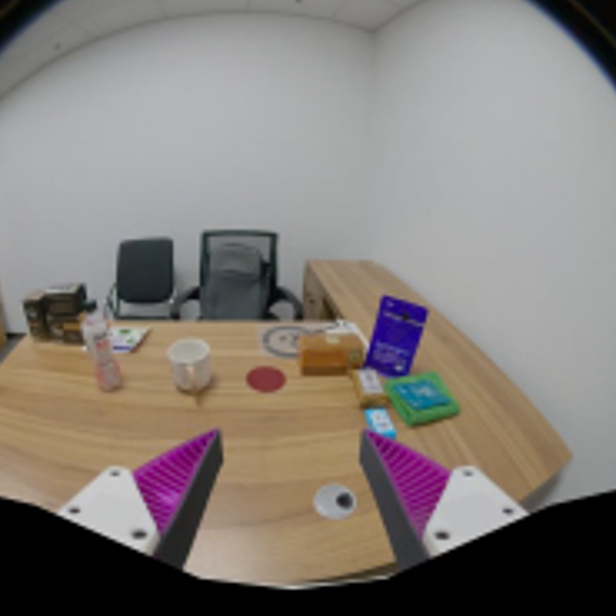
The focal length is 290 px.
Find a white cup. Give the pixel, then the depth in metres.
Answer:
(188, 364), 0.532 metres

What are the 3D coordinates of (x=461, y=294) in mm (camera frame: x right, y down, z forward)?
(614, -61, 1053)

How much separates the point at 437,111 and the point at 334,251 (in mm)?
1217

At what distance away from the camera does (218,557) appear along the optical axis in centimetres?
26.5

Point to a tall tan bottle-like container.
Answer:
(104,361)

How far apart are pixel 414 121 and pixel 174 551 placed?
1687 millimetres

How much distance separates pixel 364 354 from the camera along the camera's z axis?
734 mm

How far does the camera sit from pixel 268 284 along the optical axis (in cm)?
149.5

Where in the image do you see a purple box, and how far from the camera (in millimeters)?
(401,327), 678 millimeters

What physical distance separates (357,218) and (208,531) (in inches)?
77.55

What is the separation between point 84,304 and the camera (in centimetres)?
44.7

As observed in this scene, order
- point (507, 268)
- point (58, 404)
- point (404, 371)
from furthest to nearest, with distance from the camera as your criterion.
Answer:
point (507, 268) → point (404, 371) → point (58, 404)

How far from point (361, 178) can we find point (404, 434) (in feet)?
5.756

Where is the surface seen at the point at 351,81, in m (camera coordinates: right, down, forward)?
(0.321, -1.576, 1.530)

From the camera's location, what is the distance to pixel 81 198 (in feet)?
4.719

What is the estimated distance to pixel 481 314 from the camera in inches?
37.07

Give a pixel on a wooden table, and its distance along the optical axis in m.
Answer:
[121, 454], 0.387 m

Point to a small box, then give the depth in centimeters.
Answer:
(331, 347), 66.3 centimeters

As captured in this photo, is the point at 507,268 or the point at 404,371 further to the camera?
the point at 507,268

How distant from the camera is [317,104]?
1.579m

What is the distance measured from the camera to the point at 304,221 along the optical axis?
6.231 ft
